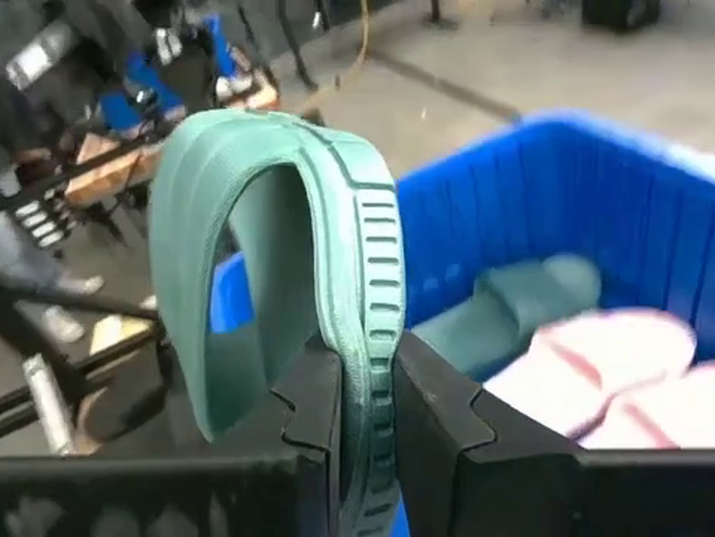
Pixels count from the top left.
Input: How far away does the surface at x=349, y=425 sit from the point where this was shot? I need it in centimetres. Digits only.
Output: 9.1
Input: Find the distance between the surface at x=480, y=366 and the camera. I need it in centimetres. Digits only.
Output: 55.1
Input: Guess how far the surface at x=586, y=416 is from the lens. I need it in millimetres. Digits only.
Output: 457
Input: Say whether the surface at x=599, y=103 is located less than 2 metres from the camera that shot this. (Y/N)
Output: N
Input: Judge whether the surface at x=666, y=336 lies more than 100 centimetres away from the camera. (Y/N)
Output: N
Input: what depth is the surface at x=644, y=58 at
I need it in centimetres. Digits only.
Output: 277.5
